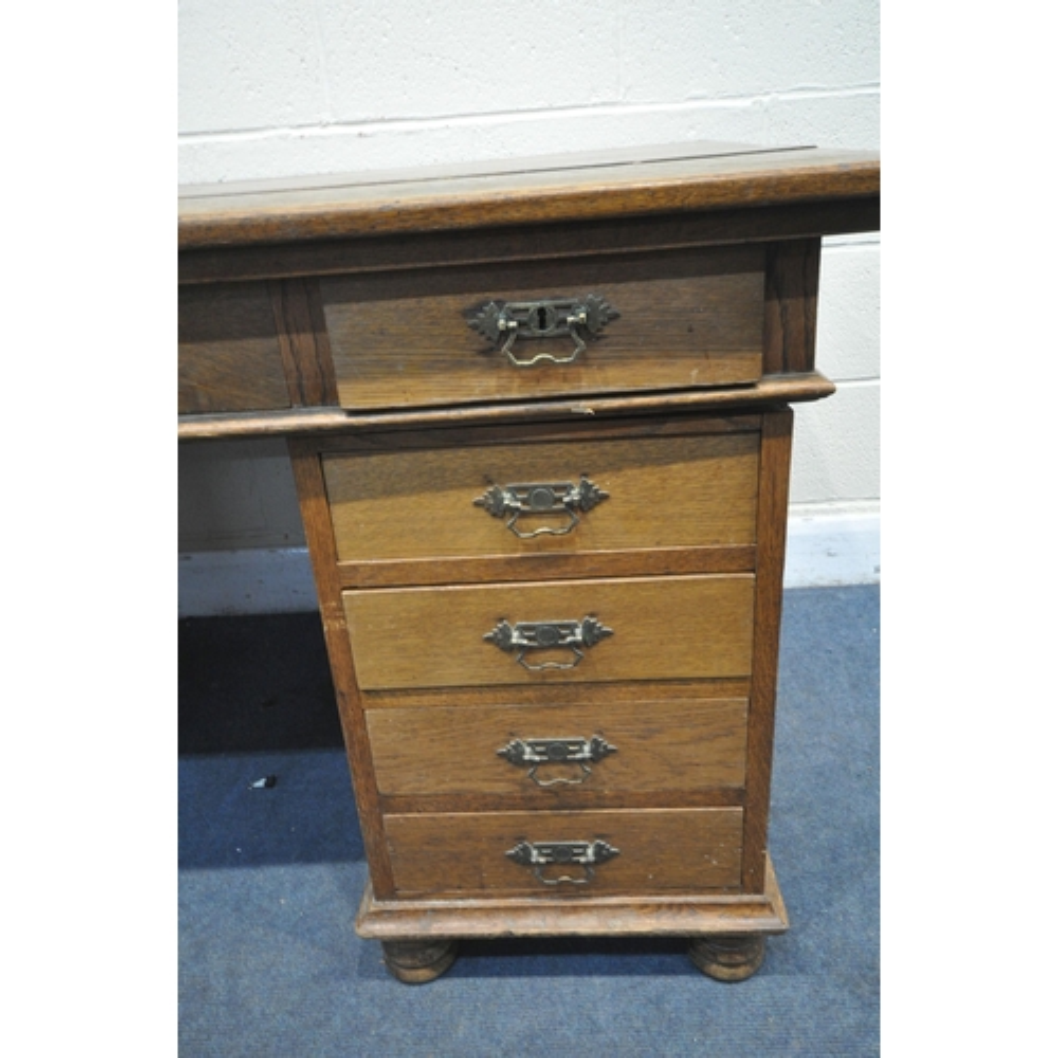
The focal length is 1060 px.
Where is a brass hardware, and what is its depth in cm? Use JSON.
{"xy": [542, 324], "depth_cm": 92.1}
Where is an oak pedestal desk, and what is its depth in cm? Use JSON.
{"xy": [536, 513], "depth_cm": 100.0}
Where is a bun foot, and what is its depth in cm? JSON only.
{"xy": [417, 959], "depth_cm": 120.3}
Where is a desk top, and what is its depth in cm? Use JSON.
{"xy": [523, 193], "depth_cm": 86.7}
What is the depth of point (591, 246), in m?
0.89
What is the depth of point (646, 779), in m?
1.11
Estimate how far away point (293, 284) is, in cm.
92.2
